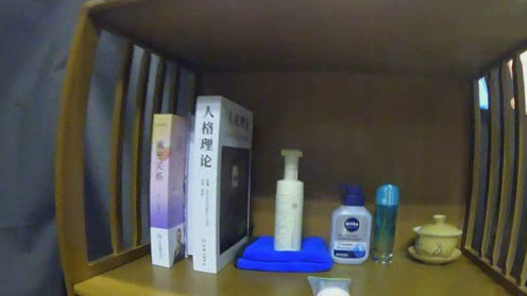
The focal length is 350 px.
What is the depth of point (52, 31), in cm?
71.1
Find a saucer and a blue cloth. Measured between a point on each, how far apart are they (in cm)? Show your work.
Saucer: pixel (421, 257), depth ≈ 51.4 cm
Blue cloth: pixel (266, 260), depth ≈ 47.1 cm
Difference in the image plane ≈ 23.6 cm
Depth difference = 51.4 - 47.1 = 4.3 cm
Straight-line distance = √(difference in the image plane² + depth difference²) = √(23.6² + 4.3²) = 24.0 cm
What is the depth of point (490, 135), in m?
0.494
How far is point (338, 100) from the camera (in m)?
0.617
